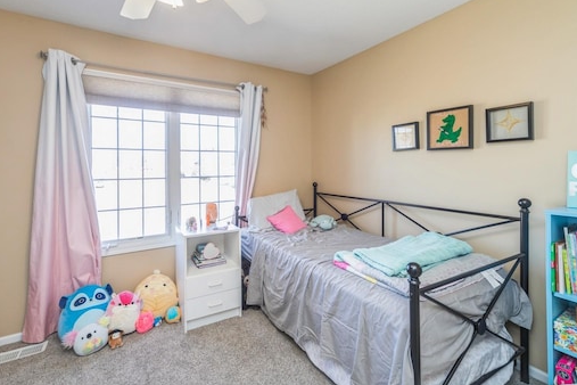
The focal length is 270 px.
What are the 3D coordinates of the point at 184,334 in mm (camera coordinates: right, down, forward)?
(-827, 1101, 2133)

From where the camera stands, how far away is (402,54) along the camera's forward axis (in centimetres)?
236

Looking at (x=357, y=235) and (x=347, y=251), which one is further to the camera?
(x=357, y=235)

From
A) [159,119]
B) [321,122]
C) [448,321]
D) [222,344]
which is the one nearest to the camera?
[448,321]

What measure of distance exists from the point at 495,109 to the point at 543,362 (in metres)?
1.55

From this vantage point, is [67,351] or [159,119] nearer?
[67,351]

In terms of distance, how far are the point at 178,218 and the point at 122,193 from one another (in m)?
0.55

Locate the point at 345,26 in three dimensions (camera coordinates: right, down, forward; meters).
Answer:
(0.45, -1.36, 2.19)

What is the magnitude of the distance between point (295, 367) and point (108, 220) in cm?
191

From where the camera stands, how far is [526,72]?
1.77 metres

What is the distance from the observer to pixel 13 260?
6.14 feet

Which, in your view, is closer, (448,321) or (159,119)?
(448,321)

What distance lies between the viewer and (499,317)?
5.61 ft

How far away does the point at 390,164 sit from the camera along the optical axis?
2559 millimetres

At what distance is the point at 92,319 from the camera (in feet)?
6.33

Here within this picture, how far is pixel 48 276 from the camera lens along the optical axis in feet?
6.30

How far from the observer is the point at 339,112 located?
3.01 meters

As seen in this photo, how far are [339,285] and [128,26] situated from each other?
2498 mm

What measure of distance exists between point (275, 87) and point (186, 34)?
3.85 ft

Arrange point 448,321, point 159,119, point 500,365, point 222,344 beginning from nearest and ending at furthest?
point 448,321 → point 500,365 → point 222,344 → point 159,119

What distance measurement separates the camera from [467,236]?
2119 millimetres

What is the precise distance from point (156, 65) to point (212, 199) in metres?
1.41

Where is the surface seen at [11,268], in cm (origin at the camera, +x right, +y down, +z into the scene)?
(-208, 57, 187)
